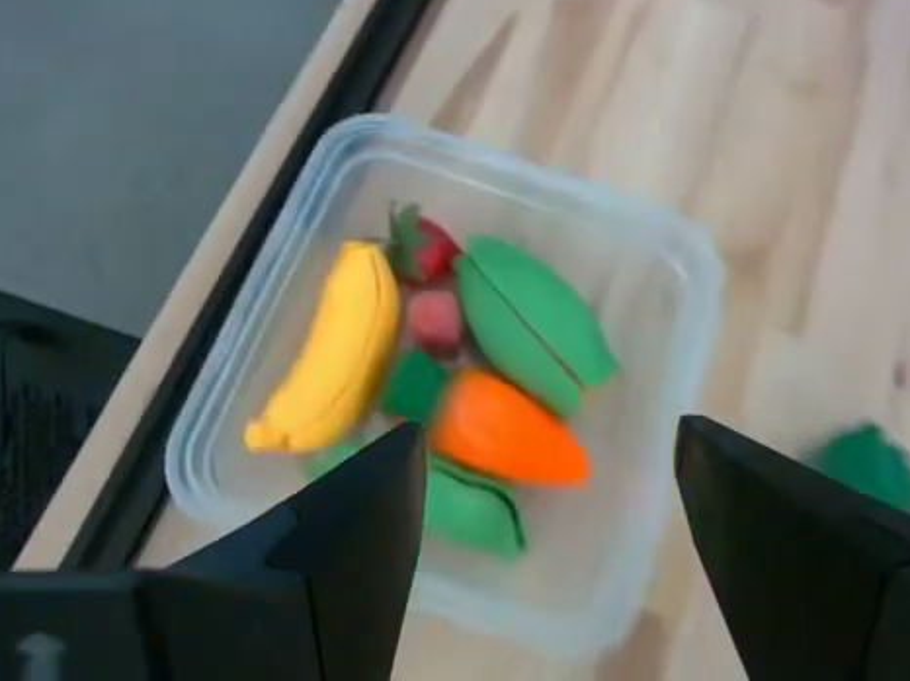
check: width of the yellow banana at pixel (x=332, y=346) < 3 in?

yes

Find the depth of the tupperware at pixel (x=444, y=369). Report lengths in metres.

about 0.264 m

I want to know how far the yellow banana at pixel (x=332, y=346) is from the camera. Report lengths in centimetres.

about 26.0 cm

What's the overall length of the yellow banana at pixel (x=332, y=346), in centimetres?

about 8.9 cm

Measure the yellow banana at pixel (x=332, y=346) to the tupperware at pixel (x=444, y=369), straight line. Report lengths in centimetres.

about 4.7 cm

